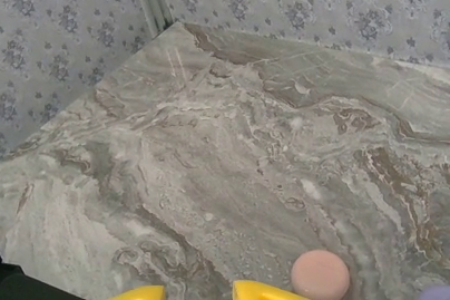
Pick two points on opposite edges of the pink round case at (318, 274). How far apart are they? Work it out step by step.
True size ≈ 5.0 cm
Edges: (293, 264), (348, 286)
Size in the image = √((348 − 293)² + (286 − 264)²) = 59 px
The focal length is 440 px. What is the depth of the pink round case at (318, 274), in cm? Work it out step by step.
Distance = focal length × true size / size in the image = 440 × 5.0 / 59 = 37.3 cm
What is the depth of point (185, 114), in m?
0.625
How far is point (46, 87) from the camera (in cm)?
76.4
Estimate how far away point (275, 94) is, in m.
0.607
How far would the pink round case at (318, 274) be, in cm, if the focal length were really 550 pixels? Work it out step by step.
Distance = focal length × true size / size in the image = 550 × 5.0 / 59 = 46.6 cm
